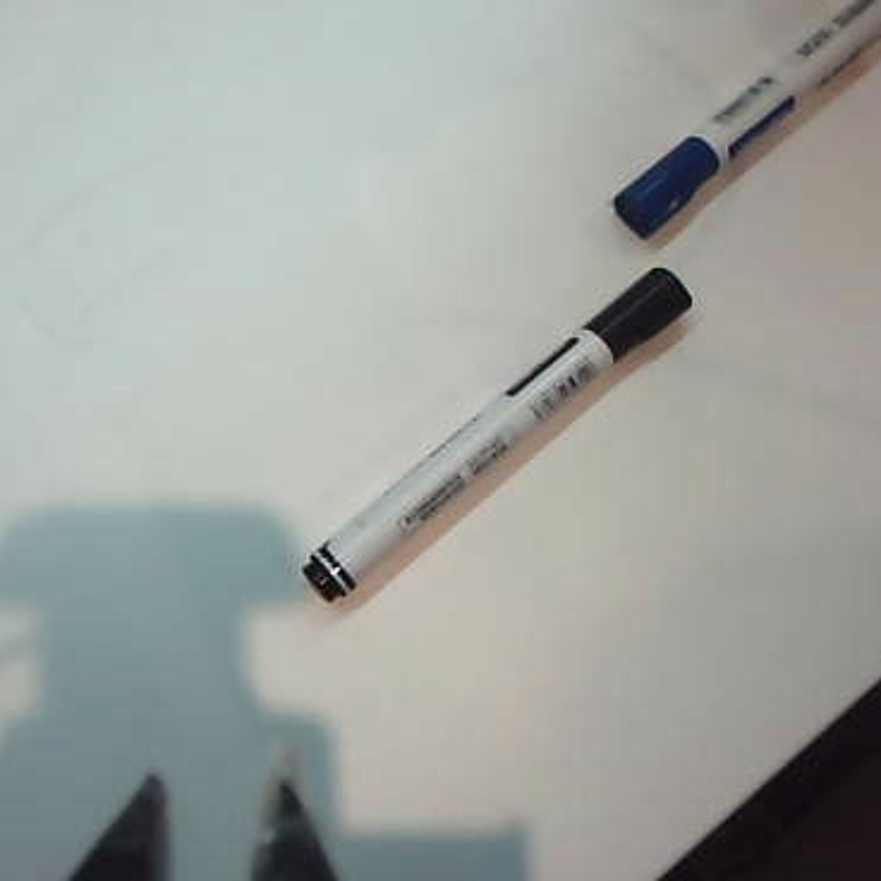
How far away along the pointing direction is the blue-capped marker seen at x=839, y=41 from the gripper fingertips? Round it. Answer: The blue-capped marker seen at x=839, y=41: 12 inches.
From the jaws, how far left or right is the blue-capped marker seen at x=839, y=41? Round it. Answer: Just about 7 inches right.
